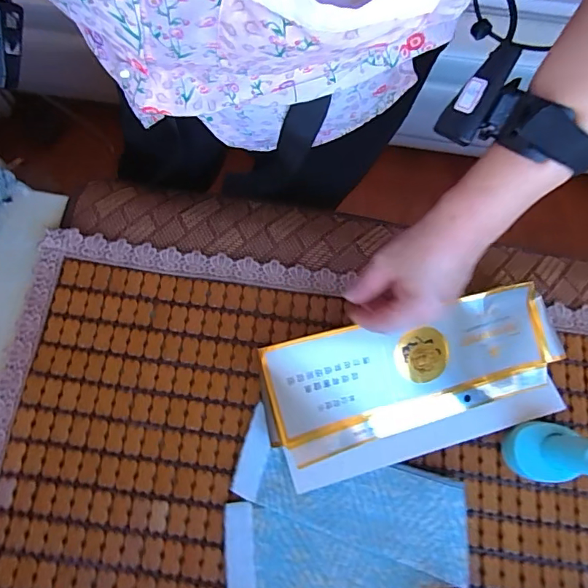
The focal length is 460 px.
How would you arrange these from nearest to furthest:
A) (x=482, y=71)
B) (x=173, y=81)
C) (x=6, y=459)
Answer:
1. (x=173, y=81)
2. (x=482, y=71)
3. (x=6, y=459)

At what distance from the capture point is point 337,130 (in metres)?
0.436

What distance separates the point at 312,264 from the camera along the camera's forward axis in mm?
518

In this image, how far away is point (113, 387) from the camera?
46.8 cm

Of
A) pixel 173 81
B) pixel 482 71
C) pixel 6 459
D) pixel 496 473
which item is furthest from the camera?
pixel 496 473

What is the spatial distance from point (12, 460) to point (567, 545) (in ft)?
1.727

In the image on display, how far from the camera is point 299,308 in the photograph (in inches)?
19.80

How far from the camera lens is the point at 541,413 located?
49.3 centimetres

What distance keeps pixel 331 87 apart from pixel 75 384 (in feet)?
1.221

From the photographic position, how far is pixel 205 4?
0.674 feet

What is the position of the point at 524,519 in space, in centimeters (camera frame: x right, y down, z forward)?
(21.5, 21.0, 47.5)

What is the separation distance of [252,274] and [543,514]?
0.363 metres

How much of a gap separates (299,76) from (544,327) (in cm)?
36.1

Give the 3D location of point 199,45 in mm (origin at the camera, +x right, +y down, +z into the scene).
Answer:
(-51, -133, 235)

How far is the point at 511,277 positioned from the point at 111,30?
474 mm

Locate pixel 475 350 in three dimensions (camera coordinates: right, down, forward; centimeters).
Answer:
(17.7, 5.4, 47.9)

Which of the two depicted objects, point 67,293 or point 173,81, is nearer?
point 173,81

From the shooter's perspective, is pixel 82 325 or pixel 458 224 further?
pixel 82 325

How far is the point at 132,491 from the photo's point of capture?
44.8 centimetres

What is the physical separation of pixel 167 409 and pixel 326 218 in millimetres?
275

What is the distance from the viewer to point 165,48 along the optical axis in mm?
240

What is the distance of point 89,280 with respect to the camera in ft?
1.613

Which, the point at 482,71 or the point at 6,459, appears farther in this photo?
the point at 6,459
